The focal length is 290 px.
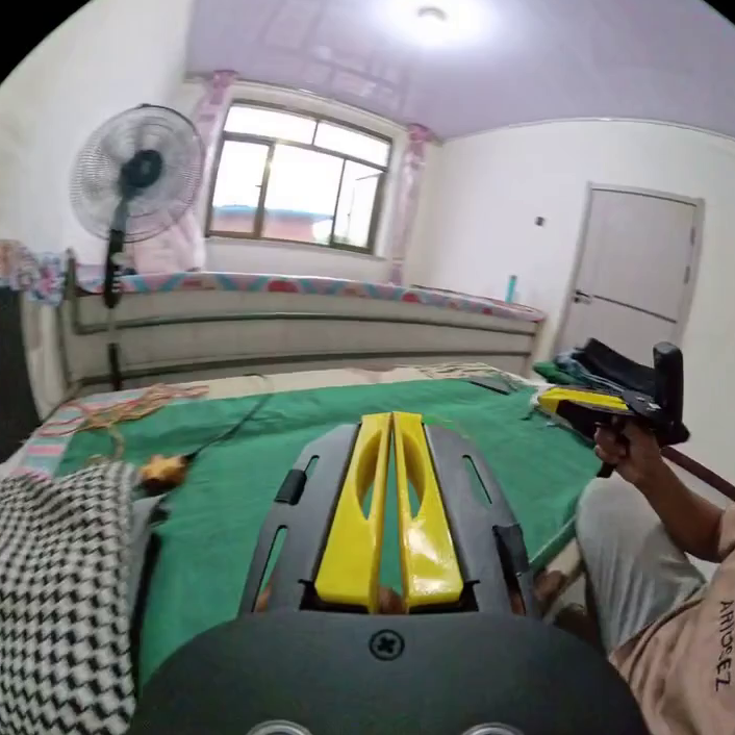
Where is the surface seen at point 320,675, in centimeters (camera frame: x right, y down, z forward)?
(-1.0, 5.3, 3.3)

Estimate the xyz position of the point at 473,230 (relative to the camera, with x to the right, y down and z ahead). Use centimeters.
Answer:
(123.9, -172.1, 330.3)

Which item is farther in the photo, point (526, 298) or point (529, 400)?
point (526, 298)

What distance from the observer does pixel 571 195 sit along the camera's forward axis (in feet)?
7.39

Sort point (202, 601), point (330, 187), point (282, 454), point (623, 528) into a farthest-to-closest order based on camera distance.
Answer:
point (330, 187) → point (282, 454) → point (623, 528) → point (202, 601)

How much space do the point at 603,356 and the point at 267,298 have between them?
1.54 metres

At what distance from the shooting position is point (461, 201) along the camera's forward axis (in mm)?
3399

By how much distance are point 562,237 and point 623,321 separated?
101.8cm

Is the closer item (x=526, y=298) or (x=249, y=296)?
(x=249, y=296)

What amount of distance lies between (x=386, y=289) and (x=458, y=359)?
2.881 ft

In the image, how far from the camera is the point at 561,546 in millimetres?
406

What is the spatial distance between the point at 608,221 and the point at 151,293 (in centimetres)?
342.8

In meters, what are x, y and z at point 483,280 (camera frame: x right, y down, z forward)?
(1.319, -1.051, 3.217)

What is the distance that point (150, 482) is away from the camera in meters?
0.44

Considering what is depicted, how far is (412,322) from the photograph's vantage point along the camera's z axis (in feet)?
6.32

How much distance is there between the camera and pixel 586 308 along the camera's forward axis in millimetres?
2263

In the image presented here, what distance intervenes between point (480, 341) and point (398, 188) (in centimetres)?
266.9

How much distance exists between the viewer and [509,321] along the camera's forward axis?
2.42 metres

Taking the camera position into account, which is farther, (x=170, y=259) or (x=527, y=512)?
(x=170, y=259)

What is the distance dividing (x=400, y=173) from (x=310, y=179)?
1.18 meters

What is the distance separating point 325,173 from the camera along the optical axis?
3.45 meters

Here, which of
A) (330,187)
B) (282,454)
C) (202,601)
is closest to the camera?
(202,601)

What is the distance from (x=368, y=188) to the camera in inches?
148.31
